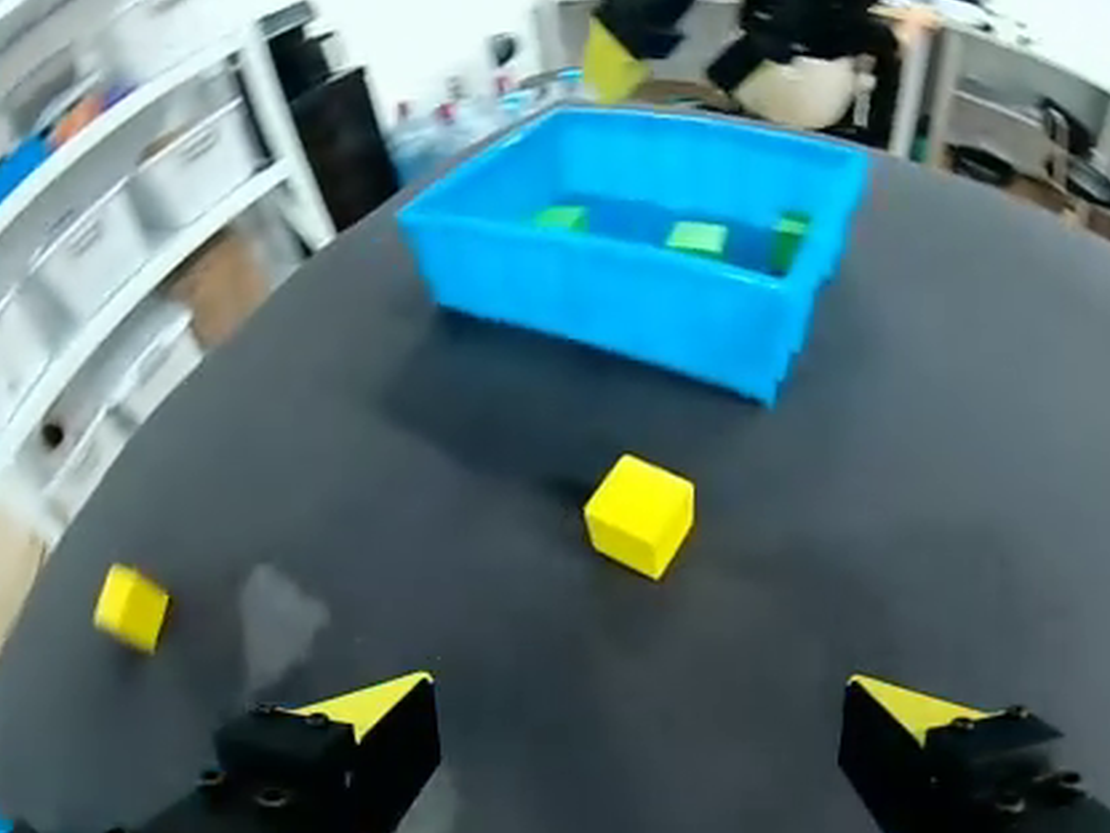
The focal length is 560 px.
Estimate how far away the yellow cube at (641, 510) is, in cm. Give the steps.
Actual size ≈ 4.0 cm
Endpoints: (616, 561), (663, 468)
Size in the image = √((663 - 616)² + (561 - 468)²) = 104 px
Depth = focal length · actual size / size in the image = 560 · 4.0 / 104 = 21.5 cm
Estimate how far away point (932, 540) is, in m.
0.220
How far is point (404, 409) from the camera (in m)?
0.284
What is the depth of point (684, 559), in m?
0.225
